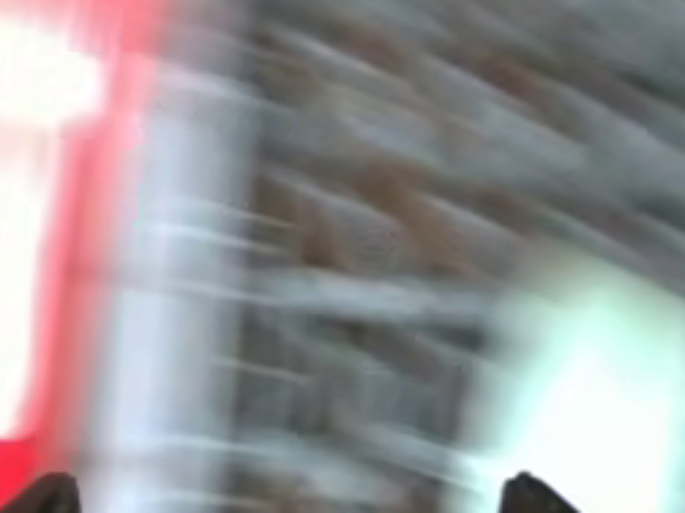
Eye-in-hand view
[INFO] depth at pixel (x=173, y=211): 0.31 m
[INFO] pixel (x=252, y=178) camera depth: 0.32 m
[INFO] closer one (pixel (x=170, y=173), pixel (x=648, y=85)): Pixel (x=170, y=173)
